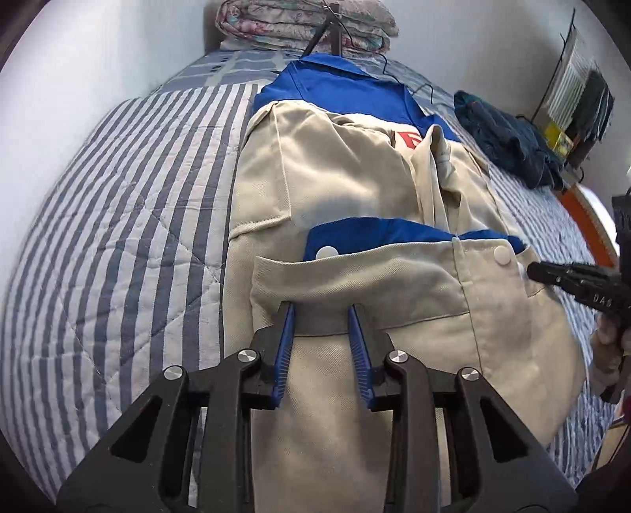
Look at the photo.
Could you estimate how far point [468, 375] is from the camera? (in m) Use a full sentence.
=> The camera is separated from point [468, 375] by 0.062 metres.
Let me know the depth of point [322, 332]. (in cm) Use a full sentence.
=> The camera is separated from point [322, 332] by 11.7 centimetres.
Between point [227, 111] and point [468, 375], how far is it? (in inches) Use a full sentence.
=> The estimated distance from point [227, 111] to point [468, 375] is 13.8 inches.
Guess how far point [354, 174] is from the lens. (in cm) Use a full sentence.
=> Point [354, 174] has a depth from the camera of 18.1 centimetres.
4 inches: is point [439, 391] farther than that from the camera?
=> no
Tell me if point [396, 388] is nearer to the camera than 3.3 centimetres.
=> no
